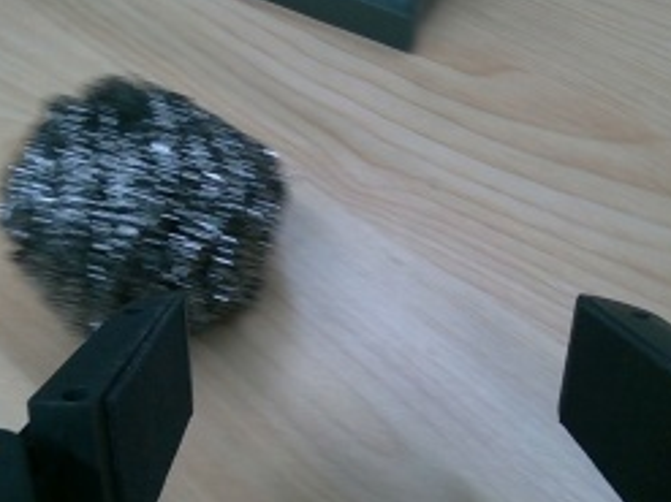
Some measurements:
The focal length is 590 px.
(1) How far should the jaws open to grab the steel-wool scrubber ball?
[A] 3 cm
[B] 2 cm
[C] 4 cm
[D] 6 cm
Solution: [D]
(2) What is the distance between the camera and the steel-wool scrubber ball?
[A] 12 cm
[B] 5 cm
[C] 3 cm
[D] 1 cm
Solution: [A]
